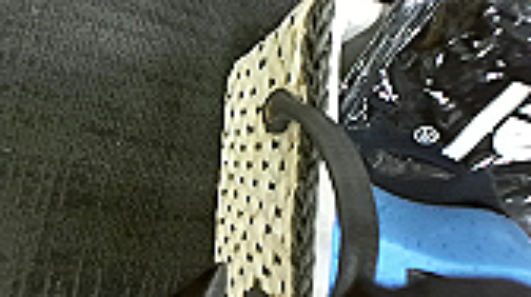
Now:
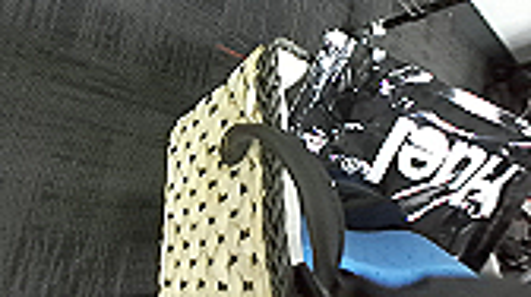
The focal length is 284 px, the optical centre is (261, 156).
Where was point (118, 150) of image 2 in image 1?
[191, 120]
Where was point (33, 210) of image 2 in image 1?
[53, 224]
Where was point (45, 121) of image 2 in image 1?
[72, 68]
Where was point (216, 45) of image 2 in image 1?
out of view
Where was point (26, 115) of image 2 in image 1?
[40, 56]
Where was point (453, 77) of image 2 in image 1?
out of view
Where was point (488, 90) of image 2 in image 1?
out of view
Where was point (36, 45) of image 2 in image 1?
out of view
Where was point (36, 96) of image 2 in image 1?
[56, 23]
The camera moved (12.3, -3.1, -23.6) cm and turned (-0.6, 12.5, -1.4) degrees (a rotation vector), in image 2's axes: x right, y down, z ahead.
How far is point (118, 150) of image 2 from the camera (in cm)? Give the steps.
In image 1: (191, 120)
Lens distortion: small
Without the rotation = (191, 120) rotated by (0.6, -12.5, 1.4) degrees = (121, 111)
Shift in y = 111 - 150 = -39 px
Pixels from centre = 111 - 156 = -45 px
Depth = (focal length * move down - pixels from centre * move ahead) / shift = (284 * (-3.1) - (-45) * (-23.6)) / (-39) = (-880.4 - 1062) / (-39) = -1942.4 / (-39) = 49.8 cm
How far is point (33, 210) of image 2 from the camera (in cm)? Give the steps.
In image 1: (53, 224)
Lens distortion: small
Without the rotation = (53, 224) rotated by (0.6, -12.5, 1.4) degrees = (-64, 229)
Shift in x = -64 - 33 = -97 px
Pixels from centre = -64 - 261 = -325 px
Depth = (focal length * move right - pixels from centre * move ahead) / shift = (284 * 12.3 - (-325) * (-23.6)) / (-97) = (3493.2 - 7670) / (-97) = -4176.8 / (-97) = 43.1 cm
